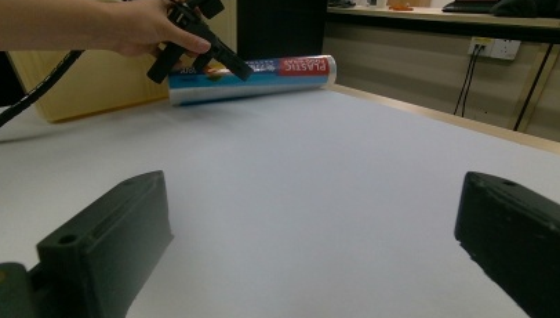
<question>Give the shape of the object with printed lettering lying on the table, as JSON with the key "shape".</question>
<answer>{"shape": "cylinder"}</answer>
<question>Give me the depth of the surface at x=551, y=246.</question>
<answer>Roughly 0.063 m.</answer>
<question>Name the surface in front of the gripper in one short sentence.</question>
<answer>It is a smooth white tabletop.</answer>
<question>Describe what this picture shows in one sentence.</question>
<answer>A hand holds a black device with a cable near a colourful printed roll lying on a white tabletop, with dark gripper jaws at the lower edges of the view.</answer>
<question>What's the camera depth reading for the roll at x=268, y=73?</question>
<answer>I'd estimate 0.512 m.</answer>
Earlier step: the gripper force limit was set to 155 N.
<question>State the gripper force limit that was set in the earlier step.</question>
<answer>155 N</answer>
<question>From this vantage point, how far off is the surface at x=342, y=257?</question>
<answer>I'd estimate 0.216 m.</answer>
